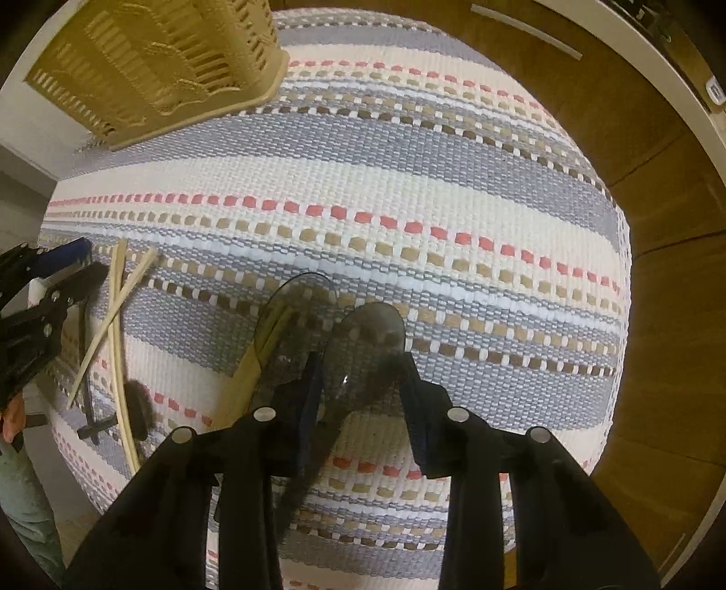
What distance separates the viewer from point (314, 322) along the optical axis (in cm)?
13.5

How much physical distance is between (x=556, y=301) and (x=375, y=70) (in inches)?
7.58

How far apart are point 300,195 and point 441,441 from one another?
0.13 metres

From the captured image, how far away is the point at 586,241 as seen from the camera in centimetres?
13.3

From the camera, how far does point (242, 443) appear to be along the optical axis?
65 millimetres

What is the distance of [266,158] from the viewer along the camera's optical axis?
0.478 feet

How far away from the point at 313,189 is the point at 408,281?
0.231ft

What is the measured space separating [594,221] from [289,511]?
26.5cm

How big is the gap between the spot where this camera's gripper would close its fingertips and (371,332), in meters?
0.02

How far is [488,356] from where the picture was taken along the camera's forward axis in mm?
130

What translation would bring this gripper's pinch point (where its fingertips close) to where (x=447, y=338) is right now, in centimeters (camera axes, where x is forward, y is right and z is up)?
(0.3, 4.1, 1.6)

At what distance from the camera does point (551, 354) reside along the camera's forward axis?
5.07 inches

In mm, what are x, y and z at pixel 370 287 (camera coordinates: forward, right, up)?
(136, 4, 4)

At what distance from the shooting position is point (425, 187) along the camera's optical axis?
140mm

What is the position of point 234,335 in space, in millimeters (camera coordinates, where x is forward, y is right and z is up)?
(136, -67, -21)

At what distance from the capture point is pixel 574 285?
0.431 ft

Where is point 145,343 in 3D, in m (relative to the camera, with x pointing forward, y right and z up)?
(0.137, -0.138, -0.030)

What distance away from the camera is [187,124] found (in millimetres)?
150

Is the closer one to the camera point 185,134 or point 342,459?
point 342,459

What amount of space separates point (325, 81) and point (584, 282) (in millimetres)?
215

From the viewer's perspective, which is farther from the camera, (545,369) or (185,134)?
(185,134)

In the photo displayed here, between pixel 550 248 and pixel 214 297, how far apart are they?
0.19m

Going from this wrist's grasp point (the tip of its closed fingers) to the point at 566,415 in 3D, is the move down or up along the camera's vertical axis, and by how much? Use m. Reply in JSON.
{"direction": "down", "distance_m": 0.036}

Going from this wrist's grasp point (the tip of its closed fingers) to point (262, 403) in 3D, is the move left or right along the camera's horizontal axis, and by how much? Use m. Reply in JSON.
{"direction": "left", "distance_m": 0.053}
